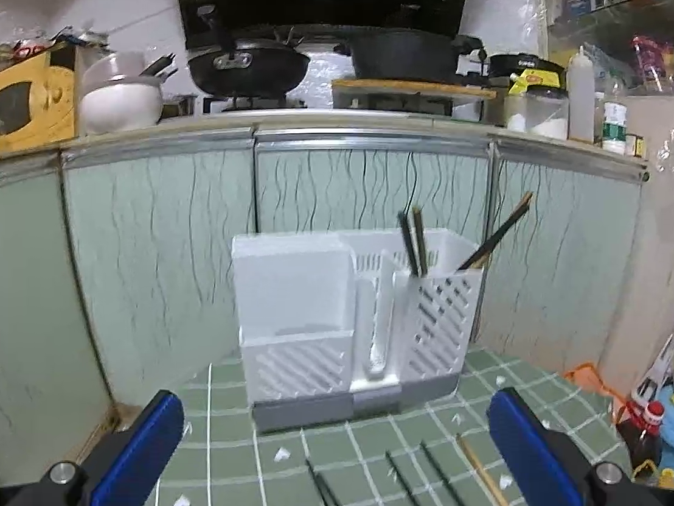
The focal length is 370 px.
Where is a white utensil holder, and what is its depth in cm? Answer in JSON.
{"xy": [342, 335], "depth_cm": 34.1}
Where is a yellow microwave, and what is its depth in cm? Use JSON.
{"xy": [41, 93], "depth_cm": 67.7}
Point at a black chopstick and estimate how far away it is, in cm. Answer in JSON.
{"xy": [521, 208], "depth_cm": 31.9}
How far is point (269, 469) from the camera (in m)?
0.319
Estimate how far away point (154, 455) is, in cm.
8.7
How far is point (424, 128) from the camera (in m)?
0.624
